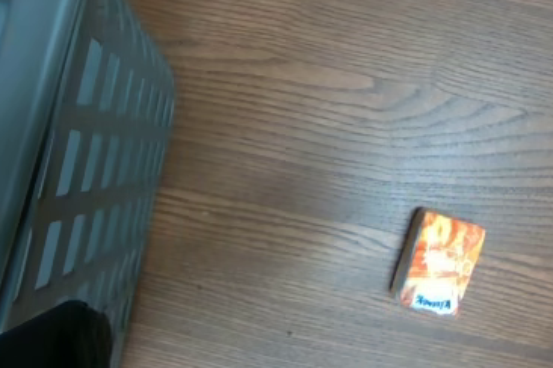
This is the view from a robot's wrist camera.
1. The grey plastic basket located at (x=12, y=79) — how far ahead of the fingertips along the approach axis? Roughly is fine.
It's 4cm.
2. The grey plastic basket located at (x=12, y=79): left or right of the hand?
My answer: left.
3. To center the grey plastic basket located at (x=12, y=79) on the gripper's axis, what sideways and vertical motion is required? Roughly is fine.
Move 8cm to the left and 4cm up.
